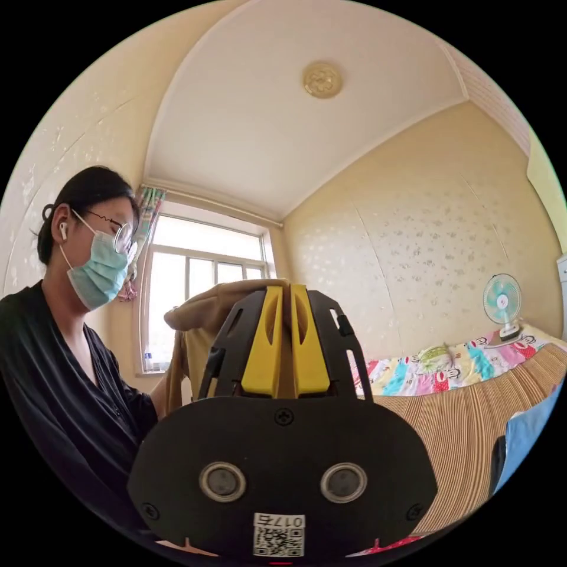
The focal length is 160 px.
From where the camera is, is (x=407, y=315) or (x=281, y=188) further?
(x=281, y=188)

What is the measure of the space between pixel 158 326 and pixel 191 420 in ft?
7.314

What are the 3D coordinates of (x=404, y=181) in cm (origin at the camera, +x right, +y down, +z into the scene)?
(143.8, -129.0, 141.2)

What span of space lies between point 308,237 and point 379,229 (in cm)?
115.4

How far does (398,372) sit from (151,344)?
102.53 inches

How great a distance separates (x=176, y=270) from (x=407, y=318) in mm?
2860

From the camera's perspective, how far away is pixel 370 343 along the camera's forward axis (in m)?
1.759

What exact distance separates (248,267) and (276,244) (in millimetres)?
641

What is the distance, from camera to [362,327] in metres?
1.857

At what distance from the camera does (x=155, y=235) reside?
185.0 cm

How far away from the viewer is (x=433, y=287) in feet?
4.115

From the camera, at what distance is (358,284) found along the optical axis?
1.939 meters

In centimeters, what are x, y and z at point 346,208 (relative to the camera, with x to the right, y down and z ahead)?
(87.2, -113.0, 206.3)

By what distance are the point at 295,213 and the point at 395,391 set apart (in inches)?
116.59

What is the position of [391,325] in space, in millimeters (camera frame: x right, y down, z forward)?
(1183, 402, 1579)

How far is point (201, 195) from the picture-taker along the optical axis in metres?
2.122

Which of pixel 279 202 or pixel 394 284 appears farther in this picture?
pixel 279 202

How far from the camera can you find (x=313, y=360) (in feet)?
0.225

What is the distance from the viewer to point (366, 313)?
183.3 cm

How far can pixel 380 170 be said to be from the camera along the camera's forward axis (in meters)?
1.638

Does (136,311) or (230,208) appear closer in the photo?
(136,311)
